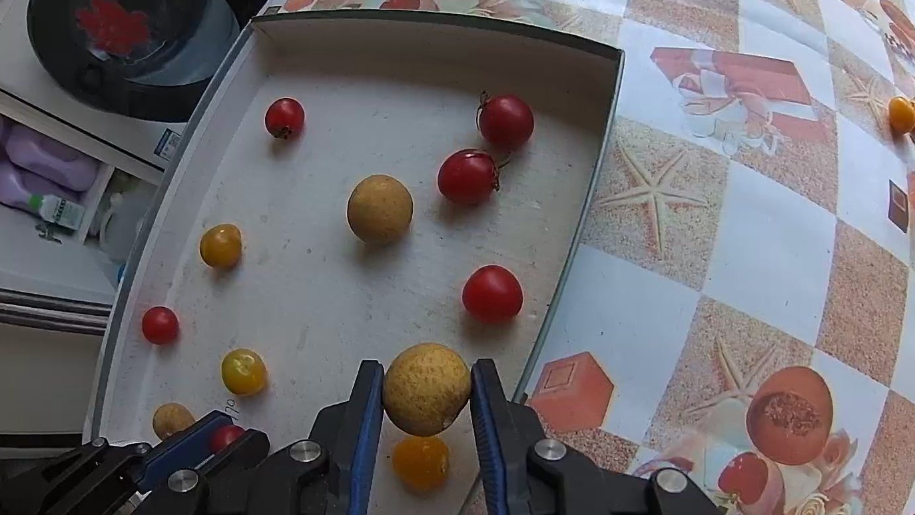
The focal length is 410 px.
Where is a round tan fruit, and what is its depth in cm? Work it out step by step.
Position in the image: (425, 385)
Edge pixels: (399, 427), (451, 349)
Span in pixels = √((451 − 399)² + (427 − 349)²) = 94 px
Actual span ≈ 2.6 cm
Depth = focal length × actual span ÷ span in pixels = 410 × 2.6 ÷ 94 = 11.3 cm
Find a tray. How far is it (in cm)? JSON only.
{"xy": [388, 87], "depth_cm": 19.4}
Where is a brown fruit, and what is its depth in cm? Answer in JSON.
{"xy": [174, 418], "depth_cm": 17.6}
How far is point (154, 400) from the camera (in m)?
0.21
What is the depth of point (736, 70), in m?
0.14
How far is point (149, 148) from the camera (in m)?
0.75
